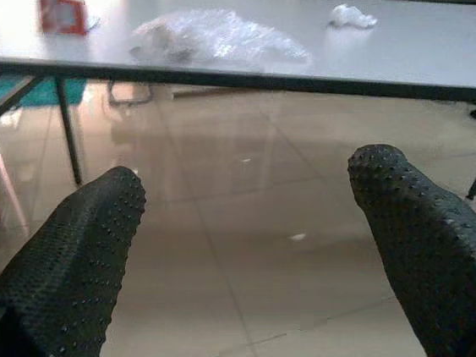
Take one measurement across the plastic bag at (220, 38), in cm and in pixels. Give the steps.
Actual span ≈ 20.8 cm
Endpoints: (133, 32), (300, 44)
Span in the image = √((300 − 133)² + (44 − 32)²) = 167 px
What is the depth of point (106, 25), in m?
0.499
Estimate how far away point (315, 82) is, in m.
0.393
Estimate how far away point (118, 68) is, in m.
0.369
